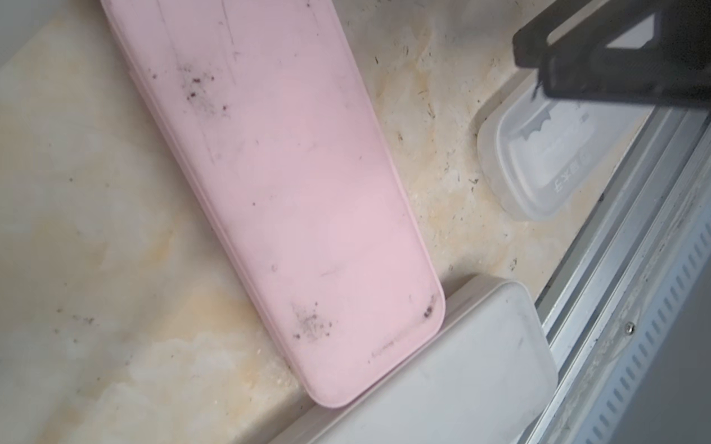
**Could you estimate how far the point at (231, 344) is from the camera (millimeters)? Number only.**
175

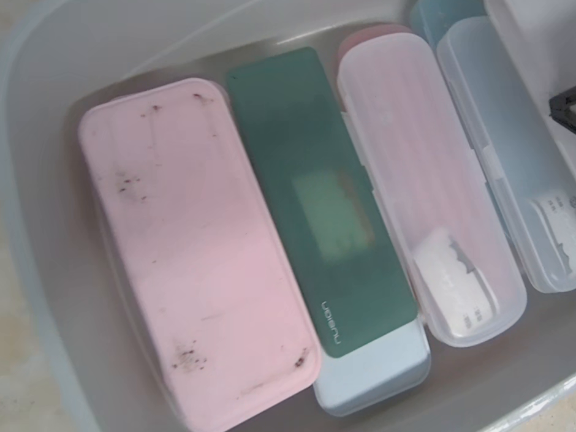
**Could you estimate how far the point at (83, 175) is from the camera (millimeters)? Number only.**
291

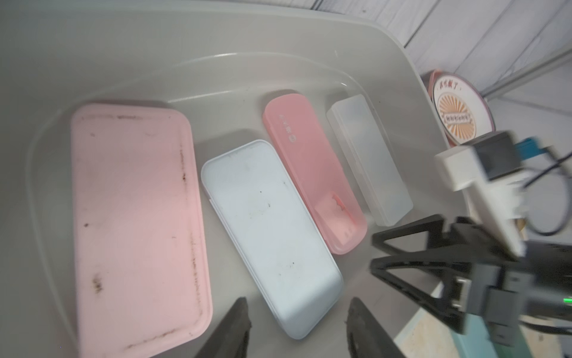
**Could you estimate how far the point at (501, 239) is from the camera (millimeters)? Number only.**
150

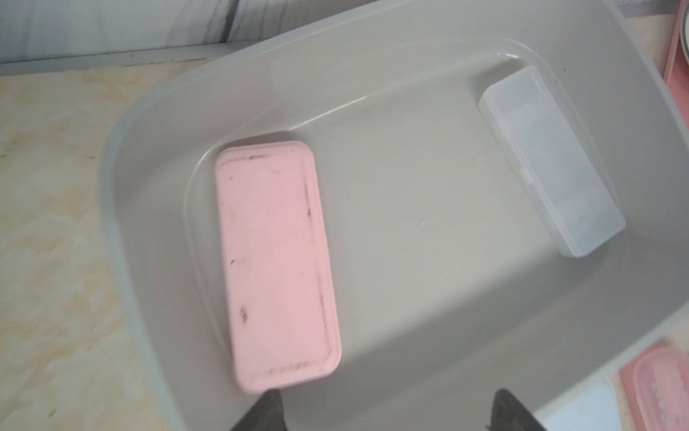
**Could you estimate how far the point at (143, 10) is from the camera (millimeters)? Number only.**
271

